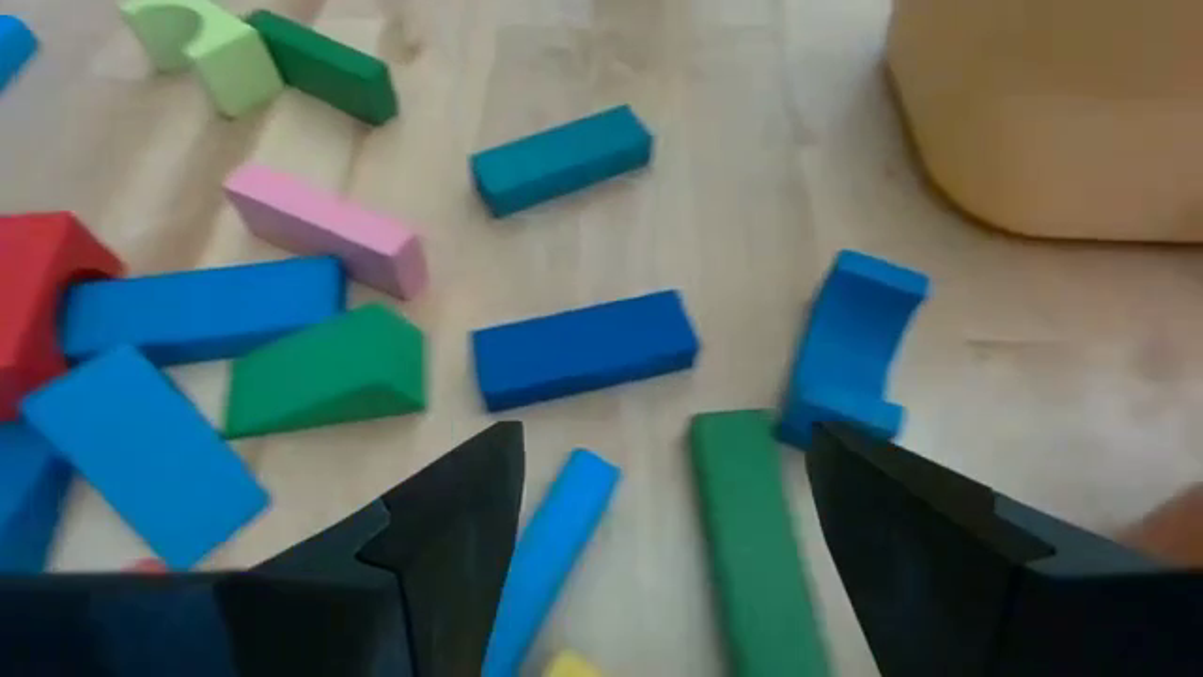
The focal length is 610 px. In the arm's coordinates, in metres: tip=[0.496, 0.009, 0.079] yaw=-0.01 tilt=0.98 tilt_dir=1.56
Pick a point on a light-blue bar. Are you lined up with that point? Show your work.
Light-blue bar: pixel (547, 553)
Going straight down, the gripper lands at: (643, 562)
Offset right in the image ≈ -0.025 m
Offset up in the image ≈ -0.004 m
Image right, in the arm's axes = (cos(yaw), sin(yaw)) = (cos(-0.01), sin(-0.01)) = (1.000, -0.010)
Image up, in the arm's axes = (-sin(yaw), cos(yaw)) = (0.010, 1.000)
Move = offset right · image right + offset up · image up = -0.025 · (1.000, -0.010) + (-0.004) · (0.010, 1.000) = (-0.025, -0.004) m
Target = tip + move = (0.496, 0.009) + (-0.025, -0.004) = (0.471, 0.005) m
Length of the move = √((-0.025)² + (-0.004)²) = 0.025 m
Lined up (within 0.02 m)? 0.025 ≥ 0.02, so no
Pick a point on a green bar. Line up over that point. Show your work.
Green bar: pixel (754, 518)
Going straight down, the gripper lands at: (643, 562)
Offset right in the image ≈ 0.030 m
Offset up in the image ≈ 0.008 m
Image right, in the arm's axes = (cos(yaw), sin(yaw)) = (cos(-0.01), sin(-0.01)) = (1.000, -0.010)
Image up, in the arm's axes = (-sin(yaw), cos(yaw)) = (0.010, 1.000)
Move = offset right · image right + offset up · image up = 0.030 · (1.000, -0.010) + 0.008 · (0.010, 1.000) = (0.030, 0.008) m
Target = tip + move = (0.496, 0.009) + (0.030, 0.008) = (0.526, 0.017) m
Length of the move = √(0.030² + 0.008²) = 0.031 m
Lined up already (within 0.02 m)? 0.031 ≥ 0.02, so no
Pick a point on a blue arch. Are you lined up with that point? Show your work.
Blue arch: pixel (856, 348)
Going straight down, the gripper lands at: (643, 562)
Offset right in the image ≈ 0.070 m
Offset up in the image ≈ 0.064 m
Image right, in the arm's axes = (cos(yaw), sin(yaw)) = (cos(-0.01), sin(-0.01)) = (1.000, -0.010)
Image up, in the arm's axes = (-sin(yaw), cos(yaw)) = (0.010, 1.000)
Move = offset right · image right + offset up · image up = 0.070 · (1.000, -0.010) + 0.064 · (0.010, 1.000) = (0.071, 0.063) m
Target = tip + move = (0.496, 0.009) + (0.071, 0.063) = (0.567, 0.072) m
Length of the move = √(0.071² + 0.063²) = 0.095 m
Lined up (within 0.02 m)? 0.095 ≥ 0.02, so no
